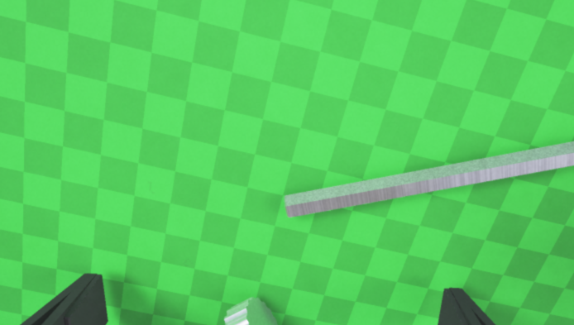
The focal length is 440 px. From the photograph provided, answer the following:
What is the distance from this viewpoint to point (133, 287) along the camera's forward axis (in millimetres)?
126

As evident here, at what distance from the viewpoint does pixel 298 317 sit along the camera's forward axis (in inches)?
5.08

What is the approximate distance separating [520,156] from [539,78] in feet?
0.06

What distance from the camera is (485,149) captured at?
108 millimetres

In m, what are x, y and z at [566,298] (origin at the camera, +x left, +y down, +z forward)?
(-0.080, 0.039, 0.125)

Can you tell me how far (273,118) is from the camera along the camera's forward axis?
0.11m

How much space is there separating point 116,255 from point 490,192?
10.2 cm

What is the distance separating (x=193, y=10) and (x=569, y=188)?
10.3 centimetres

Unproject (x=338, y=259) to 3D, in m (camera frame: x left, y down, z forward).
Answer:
(-0.014, 0.027, 0.121)

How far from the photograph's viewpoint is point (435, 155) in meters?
0.11

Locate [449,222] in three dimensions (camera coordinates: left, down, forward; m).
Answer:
(-0.043, 0.016, 0.116)

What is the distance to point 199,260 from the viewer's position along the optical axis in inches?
4.81

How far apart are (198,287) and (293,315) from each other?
0.03 metres

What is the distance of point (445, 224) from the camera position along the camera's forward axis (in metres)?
0.12

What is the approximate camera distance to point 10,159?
0.11 m

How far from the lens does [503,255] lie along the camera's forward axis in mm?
120
